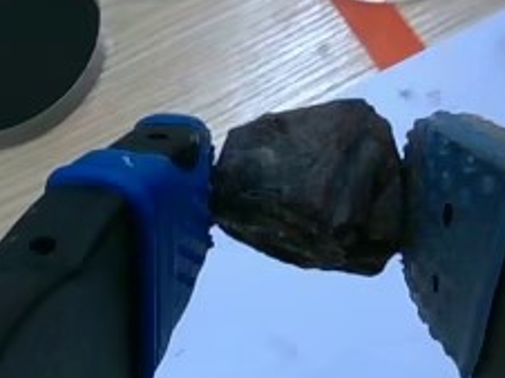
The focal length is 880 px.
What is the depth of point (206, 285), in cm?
29.0
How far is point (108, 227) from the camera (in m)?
0.107
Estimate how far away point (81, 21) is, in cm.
33.0
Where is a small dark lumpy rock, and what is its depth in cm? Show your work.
Position in the image: (313, 184)
Edges: (213, 187), (403, 187)
Size in pixels = 403 − 213 = 190 px
True size ≈ 3.0 cm
Depth = focal length × true size / size in pixels = 880 × 3.0 / 190 = 13.9 cm
